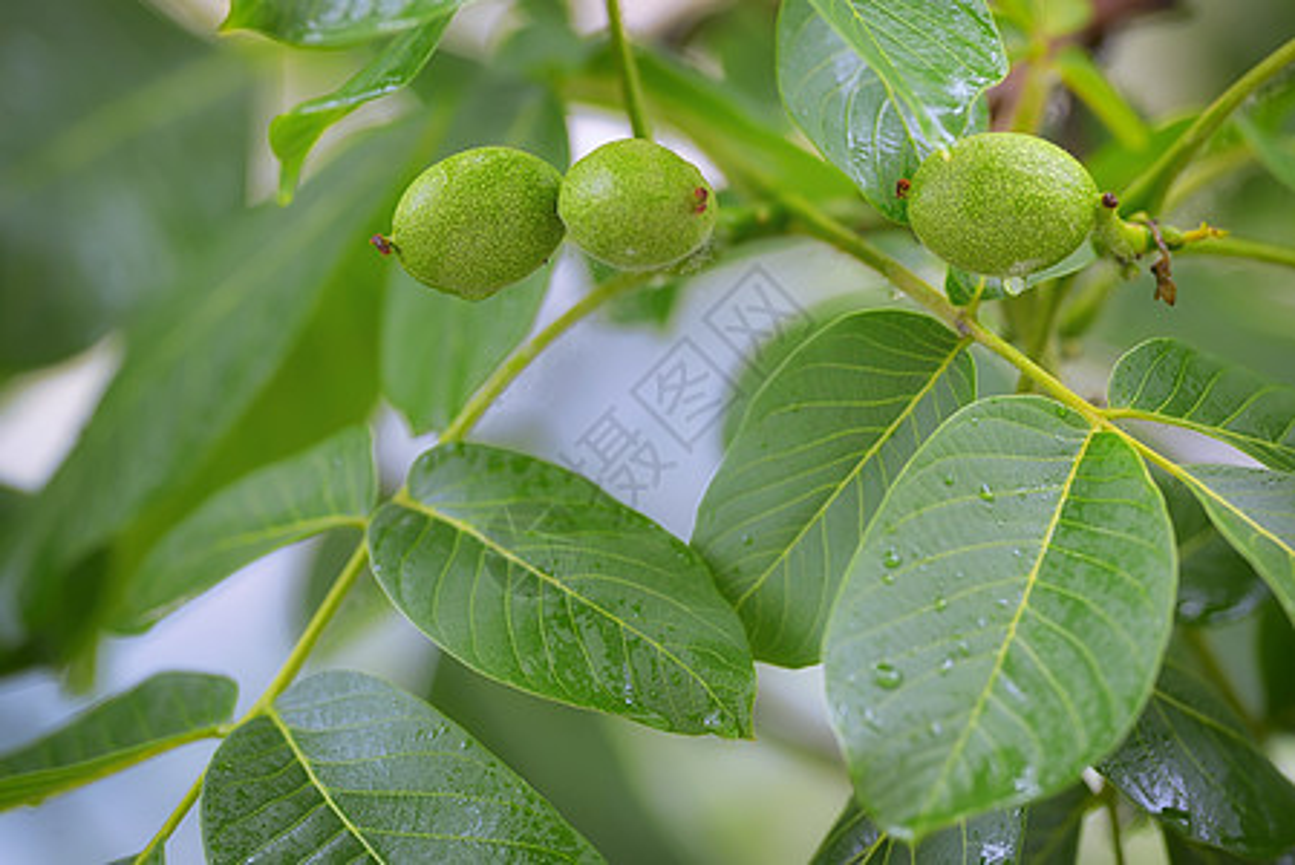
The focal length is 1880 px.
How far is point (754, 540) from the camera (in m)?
0.451
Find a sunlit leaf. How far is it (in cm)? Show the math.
Pixel: (999, 618)
Opposite edges: (901, 831), (1085, 422)
Apparent size = √((1085 − 901)² + (831 − 422)²) = 448 px
True size ≈ 8.8 cm
Distance = focal length × true size ÷ apparent size = 1880 × 8.8 ÷ 448 = 36.9 cm
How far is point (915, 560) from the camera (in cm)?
38.0
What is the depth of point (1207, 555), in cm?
55.4
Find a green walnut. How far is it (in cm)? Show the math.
Pixel: (1002, 203)
Opposite edges: (909, 203), (1097, 206)
Apparent size = √((1097 − 909)² + (206 − 203)²) = 188 px
True size ≈ 3.9 cm
Distance = focal length × true size ÷ apparent size = 1880 × 3.9 ÷ 188 = 39.0 cm
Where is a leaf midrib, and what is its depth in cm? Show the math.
Pixel: (1010, 627)
Opposite edges: (924, 814), (1094, 428)
Apparent size = √((1094 − 924)² + (814 − 428)²) = 422 px
True size ≈ 7.8 cm
Distance = focal length × true size ÷ apparent size = 1880 × 7.8 ÷ 422 = 34.7 cm
